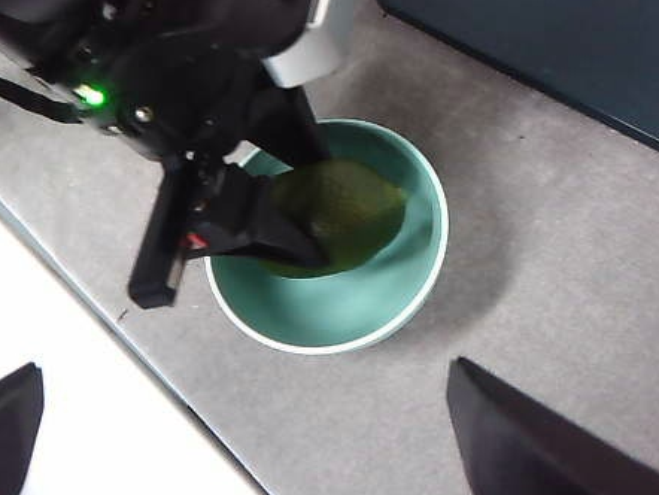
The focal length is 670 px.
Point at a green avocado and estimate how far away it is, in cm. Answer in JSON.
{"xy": [339, 200], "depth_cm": 28.9}
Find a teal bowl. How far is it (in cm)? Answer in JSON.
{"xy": [348, 310], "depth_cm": 34.9}
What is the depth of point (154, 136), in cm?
23.2
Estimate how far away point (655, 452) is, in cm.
28.7
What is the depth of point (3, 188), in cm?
48.6
